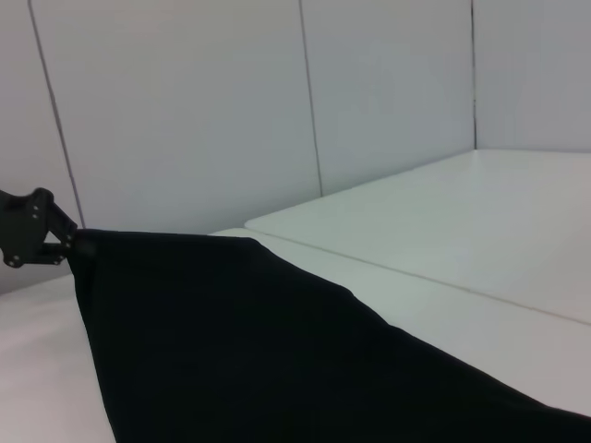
In camera coordinates, the spot at pixel x=571, y=171 has a depth of 90 cm.
The camera sees the spot at pixel x=29, y=184 at a depth of 71 cm.
Relative to the camera, the spot at pixel x=30, y=52 sits at a depth of 68 cm.
